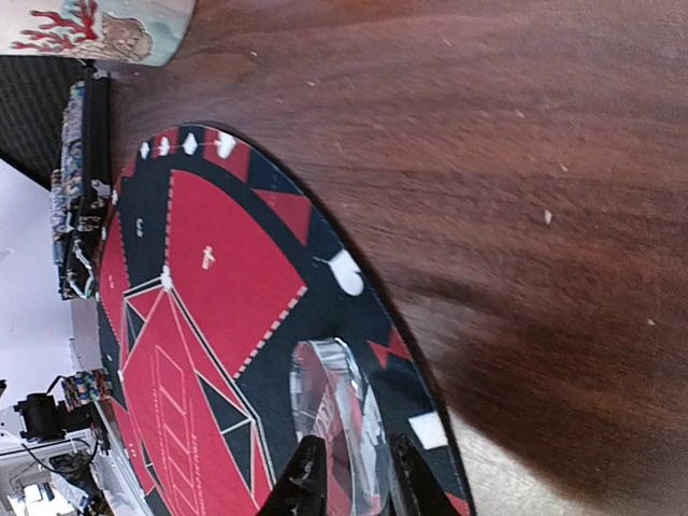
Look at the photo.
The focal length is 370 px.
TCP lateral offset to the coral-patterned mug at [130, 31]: Left by 14.5 cm
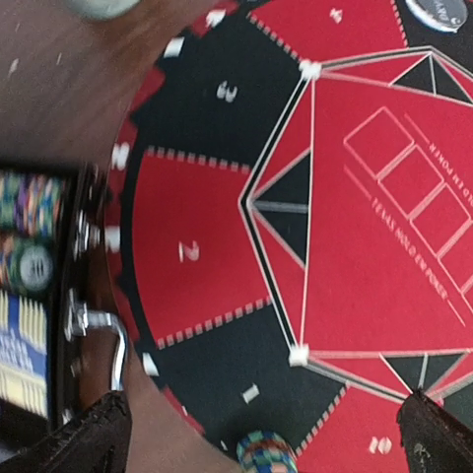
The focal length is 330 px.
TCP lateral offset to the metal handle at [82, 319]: Left by 12.2 cm
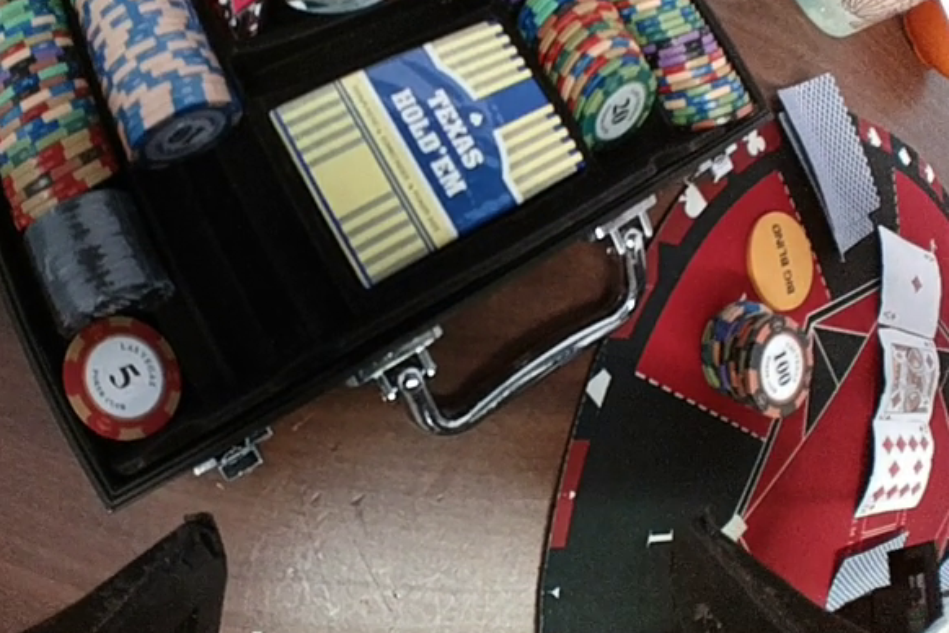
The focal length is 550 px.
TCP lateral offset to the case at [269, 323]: Left by 5.5 cm
